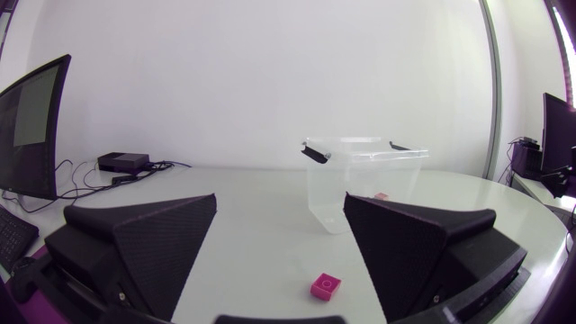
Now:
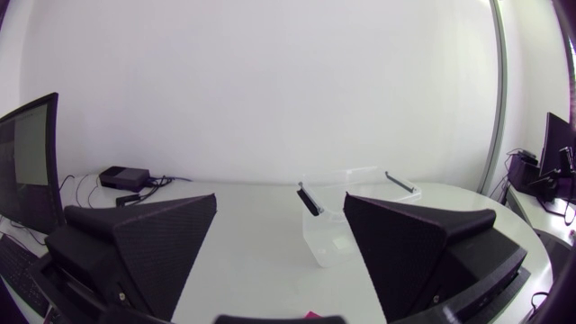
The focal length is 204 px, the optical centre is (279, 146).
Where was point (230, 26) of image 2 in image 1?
[235, 17]
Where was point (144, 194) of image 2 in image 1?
[142, 175]
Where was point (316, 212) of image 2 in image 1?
[323, 159]
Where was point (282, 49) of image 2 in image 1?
[283, 37]
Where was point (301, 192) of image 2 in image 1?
[305, 149]
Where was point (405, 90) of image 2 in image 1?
[402, 77]
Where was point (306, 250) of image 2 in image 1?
[311, 220]
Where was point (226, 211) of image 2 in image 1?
[225, 188]
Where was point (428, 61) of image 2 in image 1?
[422, 51]
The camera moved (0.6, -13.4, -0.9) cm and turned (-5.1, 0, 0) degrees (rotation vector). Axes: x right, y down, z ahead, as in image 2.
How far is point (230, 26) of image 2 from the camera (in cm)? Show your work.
Same point in image 1: (235, 17)
Lens distortion: too large to triangulate
Depth by eye ≈ 65.4 cm
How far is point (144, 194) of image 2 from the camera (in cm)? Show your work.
Same point in image 1: (142, 175)
Lens distortion: too large to triangulate
Depth by eye ≈ 65.1 cm
